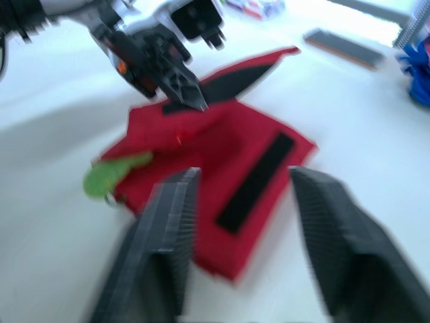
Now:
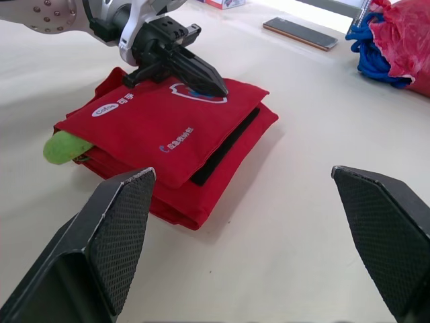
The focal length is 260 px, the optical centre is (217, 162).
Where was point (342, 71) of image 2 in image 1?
[390, 95]
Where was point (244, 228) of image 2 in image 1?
[281, 282]
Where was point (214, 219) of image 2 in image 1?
[251, 269]
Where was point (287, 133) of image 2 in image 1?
[329, 171]
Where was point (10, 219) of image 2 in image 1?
[52, 255]
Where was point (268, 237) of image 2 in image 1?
[307, 295]
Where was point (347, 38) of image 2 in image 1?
[398, 60]
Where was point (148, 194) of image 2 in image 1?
on the gripper
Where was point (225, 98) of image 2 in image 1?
moved
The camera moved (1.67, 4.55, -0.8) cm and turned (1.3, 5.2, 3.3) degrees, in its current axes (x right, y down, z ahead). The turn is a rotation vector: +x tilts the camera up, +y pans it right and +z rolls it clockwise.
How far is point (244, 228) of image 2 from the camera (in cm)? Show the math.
In image 1: (281, 282)
Lens distortion: small
Corrected for the turn = (281, 282) rotated by (-1.3, -5.2, -3.3) degrees = (264, 284)
Shift in y = 284 - 228 = 56 px
Pixels from centre = 284 - 162 = 122 px
Depth = (focal length · move down - pixels from centre · move ahead) / shift = (260 · 4.55 - 122 · (-0.8)) / 56 = (1183 - (-97.6)) / 56 = 1280.6 / 56 = 22.9 cm
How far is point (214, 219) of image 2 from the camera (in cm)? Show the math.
In image 1: (251, 269)
Lens distortion: small
Corrected for the turn = (251, 269) rotated by (-1.3, -5.2, -3.3) degrees = (234, 274)
Shift in y = 274 - 219 = 55 px
Pixels from centre = 274 - 162 = 112 px
Depth = (focal length · move down - pixels from centre · move ahead) / shift = (260 · 4.55 - 112 · (-0.8)) / 55 = (1183 - (-89.6)) / 55 = 1272.6 / 55 = 23.1 cm
